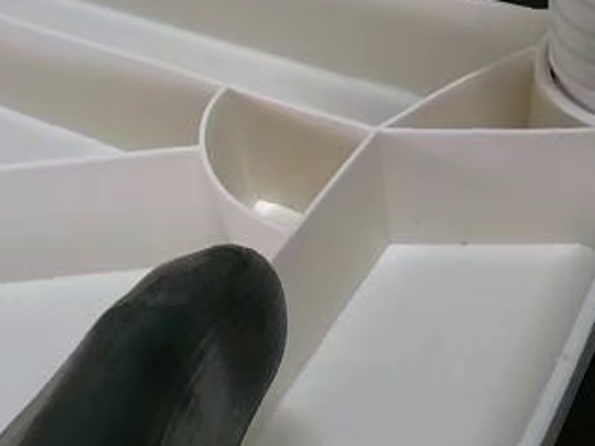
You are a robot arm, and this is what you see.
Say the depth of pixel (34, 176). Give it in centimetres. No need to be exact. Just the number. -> 16
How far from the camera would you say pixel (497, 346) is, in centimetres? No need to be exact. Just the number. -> 14
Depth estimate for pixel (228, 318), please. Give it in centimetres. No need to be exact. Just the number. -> 8
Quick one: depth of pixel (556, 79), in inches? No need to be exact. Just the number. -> 6
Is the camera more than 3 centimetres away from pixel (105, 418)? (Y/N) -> Y
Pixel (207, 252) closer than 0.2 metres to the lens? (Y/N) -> Y
